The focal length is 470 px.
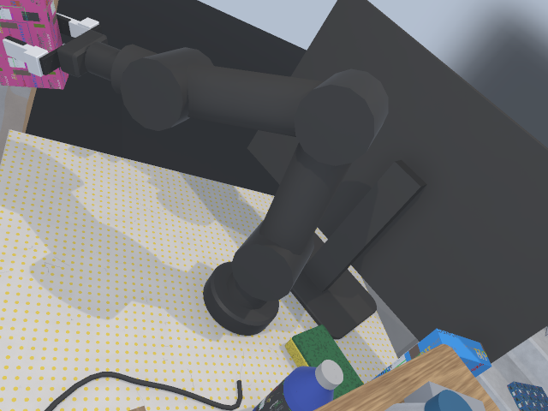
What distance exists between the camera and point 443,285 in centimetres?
72.0

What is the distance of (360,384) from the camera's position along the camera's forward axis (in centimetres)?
70.0

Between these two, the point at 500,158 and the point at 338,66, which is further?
the point at 338,66

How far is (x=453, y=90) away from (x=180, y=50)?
1.261ft

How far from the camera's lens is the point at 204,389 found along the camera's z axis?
1.959 ft

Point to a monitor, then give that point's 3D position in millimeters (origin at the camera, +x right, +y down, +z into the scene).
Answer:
(425, 199), at (232, -10, 715)

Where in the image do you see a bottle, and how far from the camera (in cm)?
(304, 389), 53.0 cm

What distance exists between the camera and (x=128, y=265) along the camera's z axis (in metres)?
0.675

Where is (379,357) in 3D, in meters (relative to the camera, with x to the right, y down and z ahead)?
(0.183, 0.264, 0.807)

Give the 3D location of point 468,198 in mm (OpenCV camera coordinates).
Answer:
(282, -11, 674)

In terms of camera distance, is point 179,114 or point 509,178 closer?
point 179,114

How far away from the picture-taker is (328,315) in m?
0.801

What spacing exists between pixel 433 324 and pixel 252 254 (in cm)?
33.4

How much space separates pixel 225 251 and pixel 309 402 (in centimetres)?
33.3

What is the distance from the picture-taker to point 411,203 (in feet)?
2.394

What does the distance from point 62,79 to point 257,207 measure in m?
0.419

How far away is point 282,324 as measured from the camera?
74.6cm

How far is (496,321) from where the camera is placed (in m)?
0.680
